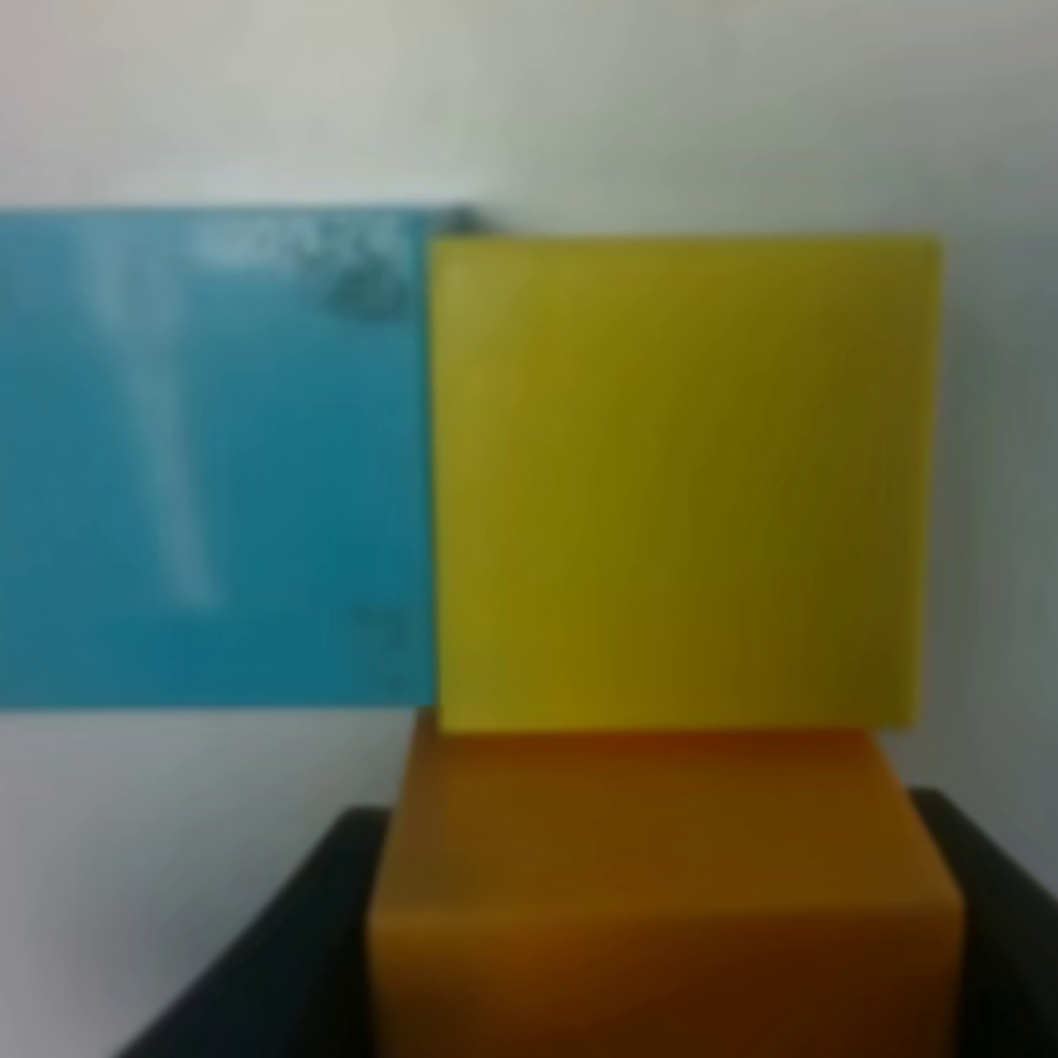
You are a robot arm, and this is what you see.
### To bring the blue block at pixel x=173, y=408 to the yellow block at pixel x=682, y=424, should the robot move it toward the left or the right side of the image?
Right.

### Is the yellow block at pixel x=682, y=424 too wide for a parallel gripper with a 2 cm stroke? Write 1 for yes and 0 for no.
1

